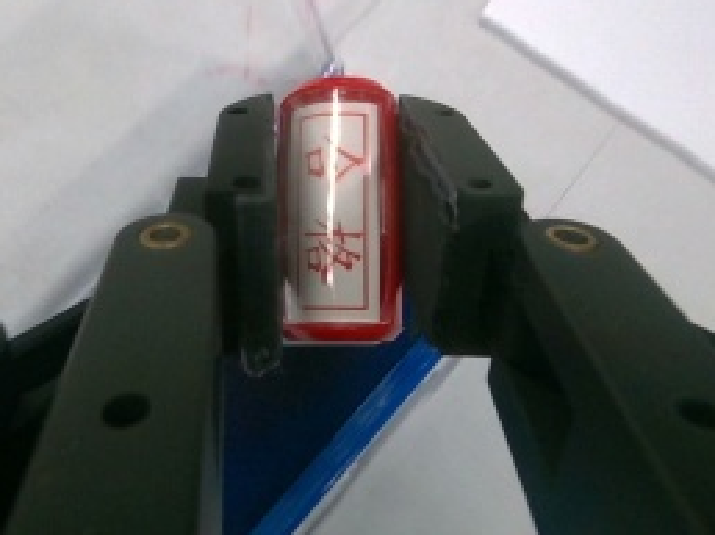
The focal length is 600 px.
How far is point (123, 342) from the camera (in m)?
0.062
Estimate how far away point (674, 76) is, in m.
0.204
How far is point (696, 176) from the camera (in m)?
0.196
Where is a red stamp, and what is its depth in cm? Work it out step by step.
Location: (336, 212)
Edges: (339, 76), (339, 342)
Span in the image = 342 − 76 = 266 px
Actual span ≈ 4.7 cm
Depth = focal length × actual span ÷ span in the image = 600 × 4.7 ÷ 266 = 10.6 cm
